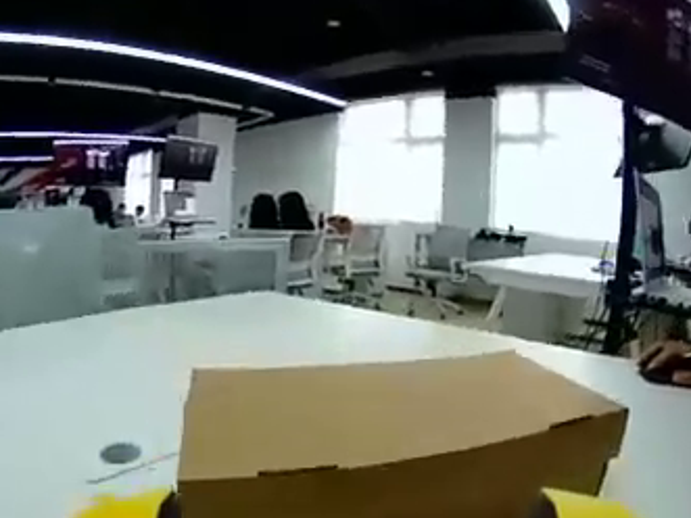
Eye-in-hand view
Query: Which is the far one, the point at (435, 176) or the point at (687, 360)? Use a full sentence.
Result: Of the point at (435, 176) and the point at (687, 360), the one farther from the camera is the point at (435, 176).
Query: Estimate depth: the point at (186, 381). Use a full sentence.
Result: The point at (186, 381) lies at roughly 52.9 cm from the camera.
Query: Camera distance of the point at (618, 425)? Use a full sentence.
Result: The camera is separated from the point at (618, 425) by 25.3 cm.
Query: i need the depth for the point at (598, 107)
Use a full sentence.
Result: Looking through the camera, the point at (598, 107) is about 395.2 cm away.
Query: Say the depth of the point at (451, 498). Use a full sentence.
Result: The point at (451, 498) lies at roughly 22.0 cm from the camera.
Query: Find the distance between the point at (186, 381) and the point at (598, 107). Use a full sentence.
Result: Between the point at (186, 381) and the point at (598, 107), the distance is 483.4 cm.
Query: what's the real distance the point at (435, 176) to the point at (687, 360)
Use a full sentence.
Result: From the point at (435, 176) to the point at (687, 360) it is 475.9 cm.
Query: what is distance of the point at (414, 170) to the camera
Use a full sentence.
Result: Measured from the camera, the point at (414, 170) is 529.0 cm away.
